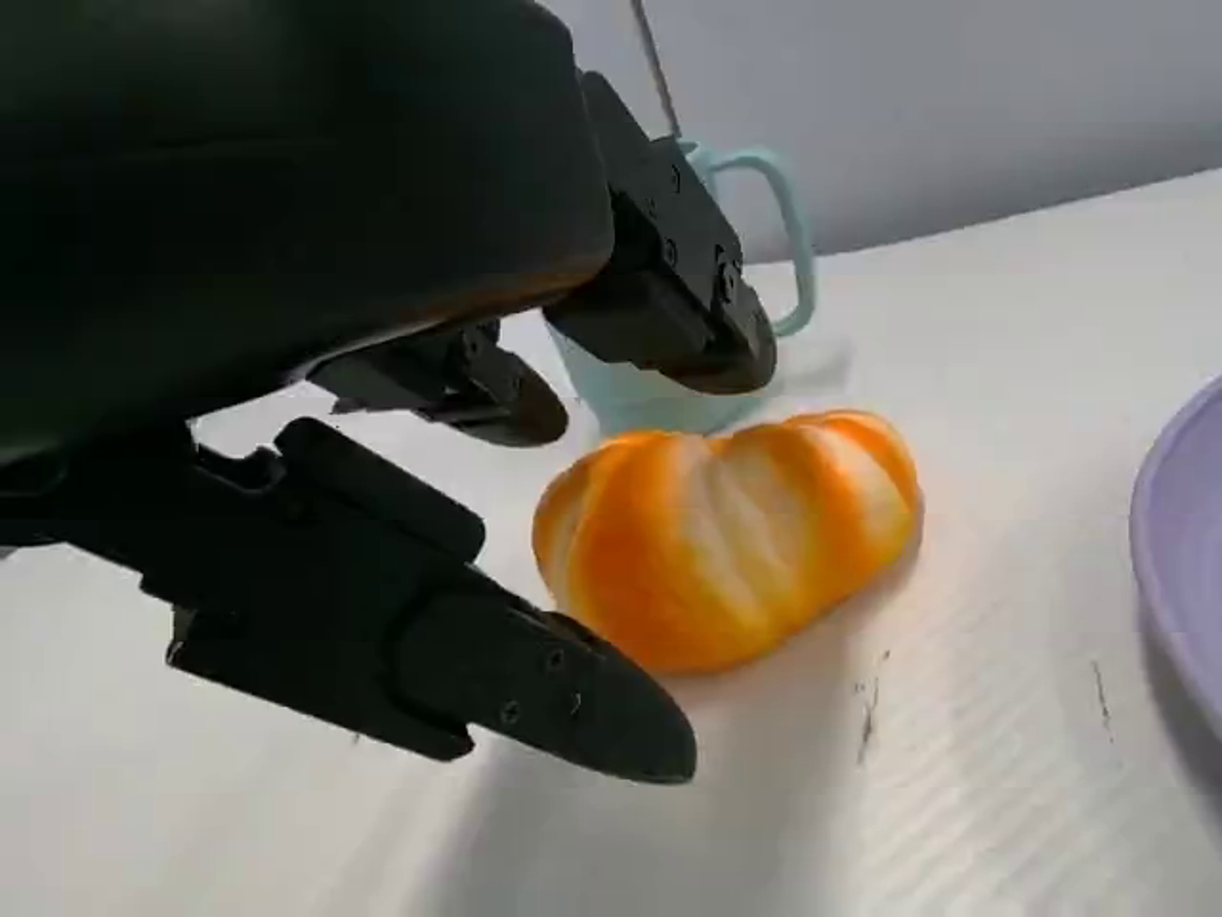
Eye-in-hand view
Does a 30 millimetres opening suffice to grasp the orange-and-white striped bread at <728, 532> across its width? Nope.
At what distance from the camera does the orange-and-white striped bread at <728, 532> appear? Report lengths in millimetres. 176 millimetres.
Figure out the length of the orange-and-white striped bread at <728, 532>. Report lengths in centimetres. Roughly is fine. 10 centimetres.
